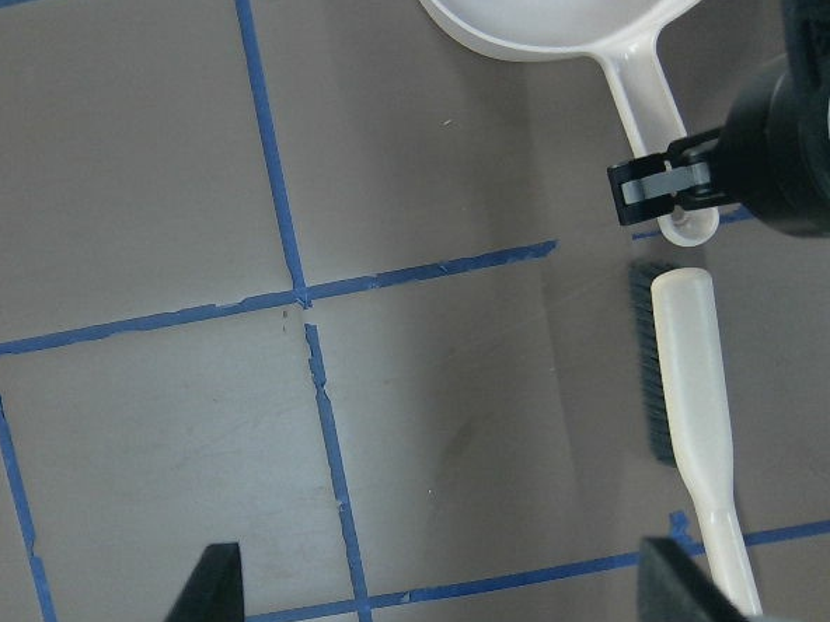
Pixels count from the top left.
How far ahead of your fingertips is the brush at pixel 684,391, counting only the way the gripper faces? 0.252 m
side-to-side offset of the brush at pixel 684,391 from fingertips right 0.175 m
